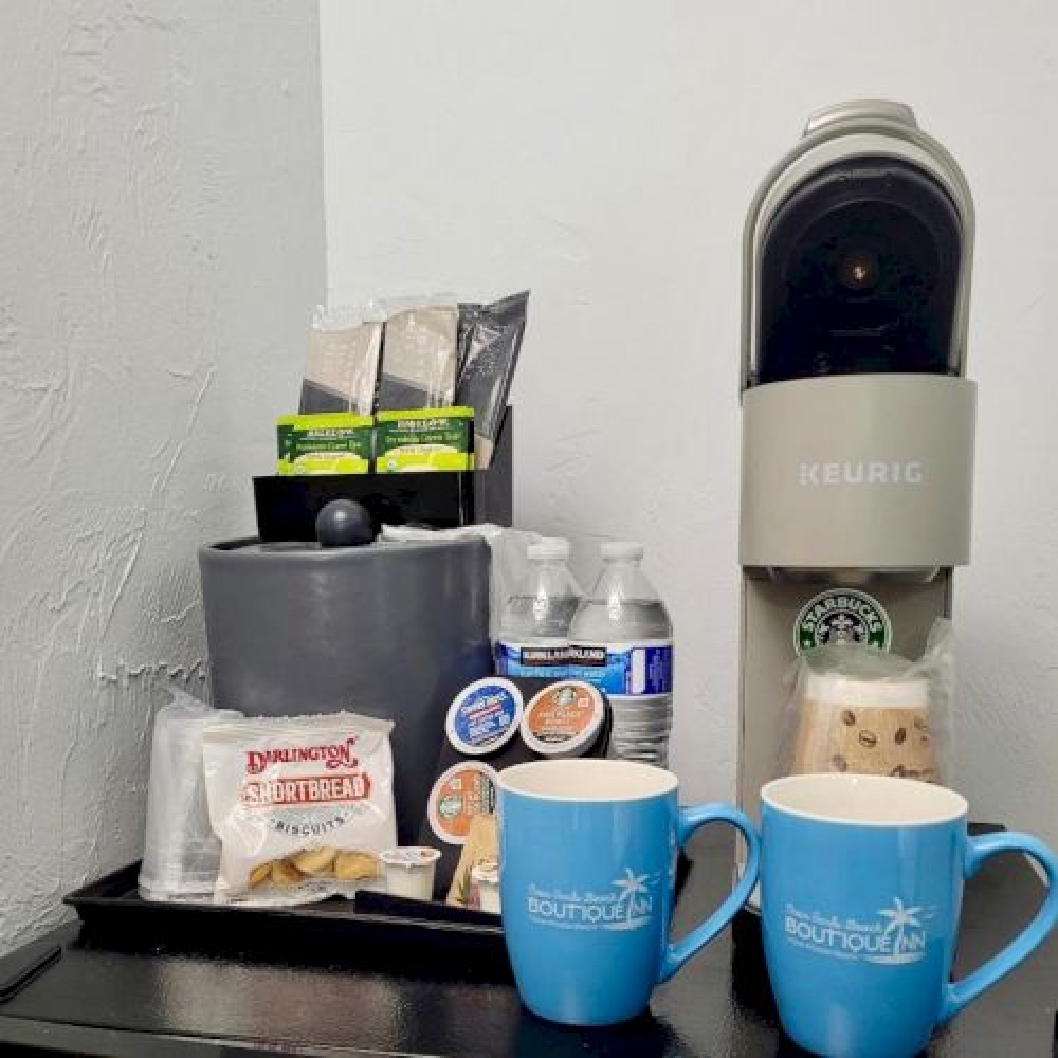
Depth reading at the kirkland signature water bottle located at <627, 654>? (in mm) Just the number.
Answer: 817
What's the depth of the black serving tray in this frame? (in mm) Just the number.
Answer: 734
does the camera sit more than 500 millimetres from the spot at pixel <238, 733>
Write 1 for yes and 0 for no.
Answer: 1
